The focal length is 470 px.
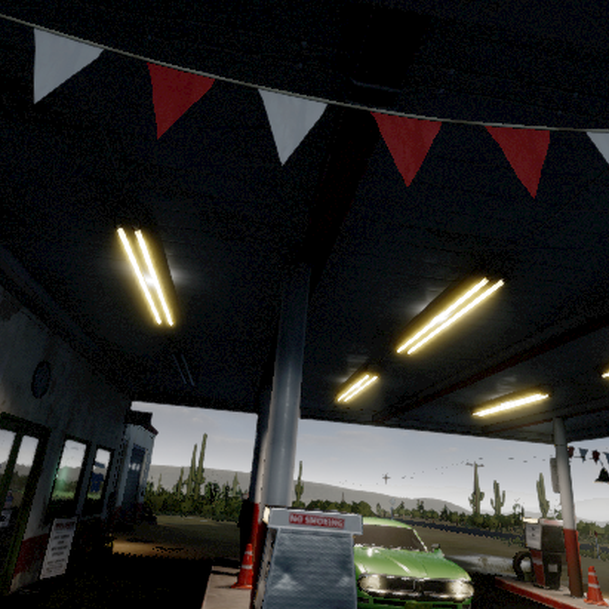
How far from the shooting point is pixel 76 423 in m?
9.43

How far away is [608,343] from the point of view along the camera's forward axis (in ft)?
23.3

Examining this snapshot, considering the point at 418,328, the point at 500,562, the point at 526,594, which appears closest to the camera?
the point at 418,328

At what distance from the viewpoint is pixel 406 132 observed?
2.13 meters

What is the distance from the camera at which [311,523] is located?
3.17m

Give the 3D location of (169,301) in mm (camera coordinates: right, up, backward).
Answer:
(-1880, 38, -6599)

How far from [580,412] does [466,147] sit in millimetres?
9773

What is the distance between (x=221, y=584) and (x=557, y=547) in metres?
8.07

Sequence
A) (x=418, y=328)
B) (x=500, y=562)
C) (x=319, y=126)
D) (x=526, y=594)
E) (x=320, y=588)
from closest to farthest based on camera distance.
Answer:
(x=320, y=588) < (x=319, y=126) < (x=418, y=328) < (x=526, y=594) < (x=500, y=562)

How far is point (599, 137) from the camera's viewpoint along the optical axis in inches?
88.8

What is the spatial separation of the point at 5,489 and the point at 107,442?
5.05 meters

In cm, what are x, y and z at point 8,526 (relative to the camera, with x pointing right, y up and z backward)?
(-457, -343, -722)

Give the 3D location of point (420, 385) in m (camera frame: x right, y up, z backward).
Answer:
(2.59, -1.83, -10.61)

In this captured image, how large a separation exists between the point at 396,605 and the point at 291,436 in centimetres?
447

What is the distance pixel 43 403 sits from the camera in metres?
7.76

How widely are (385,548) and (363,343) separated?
3920mm

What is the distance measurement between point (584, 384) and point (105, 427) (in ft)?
35.3

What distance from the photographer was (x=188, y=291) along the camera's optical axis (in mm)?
6505

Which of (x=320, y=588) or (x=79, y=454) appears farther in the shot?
(x=79, y=454)

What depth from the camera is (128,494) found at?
20111 mm

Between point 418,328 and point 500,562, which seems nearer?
point 418,328

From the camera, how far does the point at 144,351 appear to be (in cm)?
975

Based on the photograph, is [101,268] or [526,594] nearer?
[101,268]
